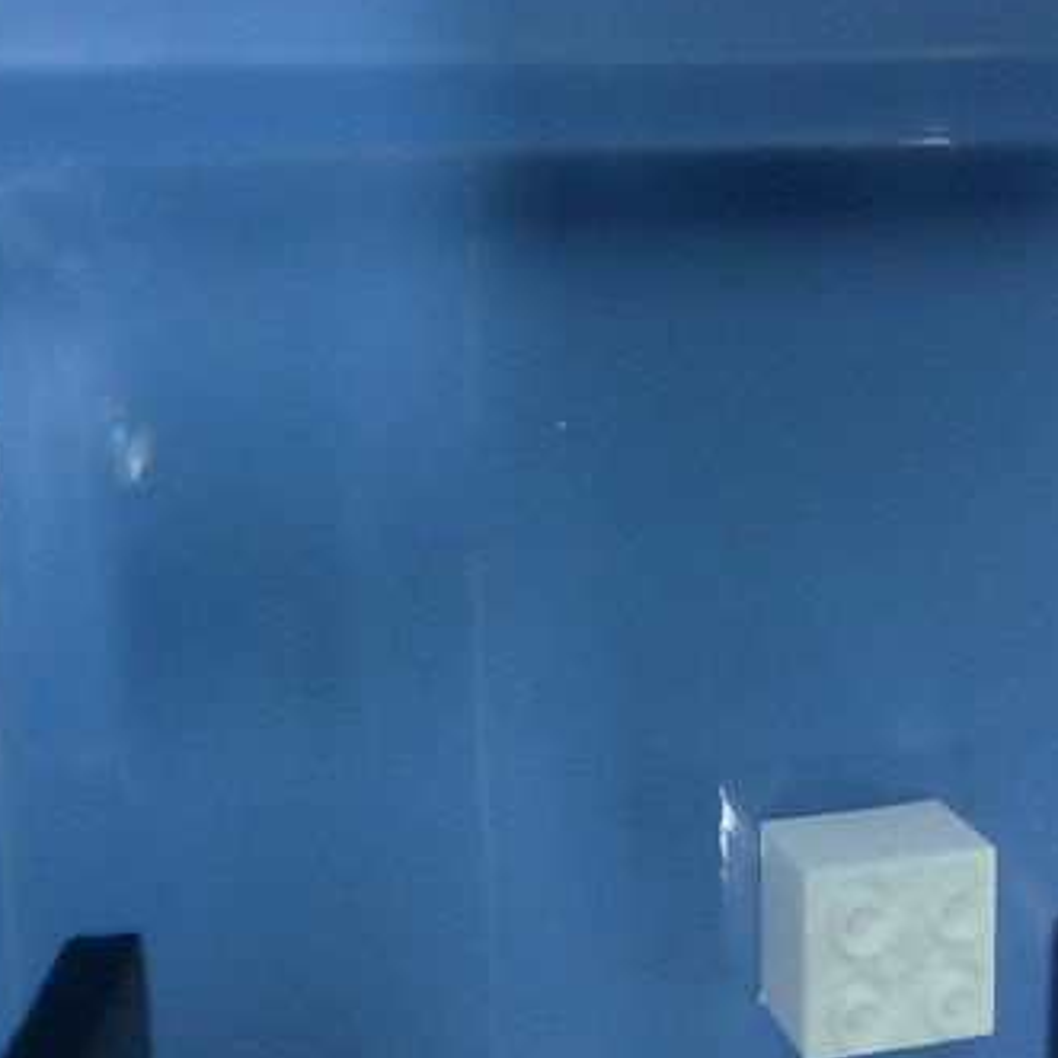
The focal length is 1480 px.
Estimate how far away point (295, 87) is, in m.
0.190
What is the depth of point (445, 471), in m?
0.224
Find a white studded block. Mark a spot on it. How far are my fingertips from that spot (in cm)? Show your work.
Where the fingertips would meet: at (586, 959), depth ≈ 16.0 cm
White studded block: at (880, 899), depth ≈ 22.7 cm
Ahead = object depth − fingertip depth = 22.7 − 16.0 = 6.7 cm
Right of the fingertips ≈ 5.0 cm
Down from the fingertips ≈ 1.5 cm
Straight-line distance = √(ahead² + right² + down²) = √(6.7² + 5.0² + 1.5²) = 8.5 cm
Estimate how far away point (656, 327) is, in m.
0.228
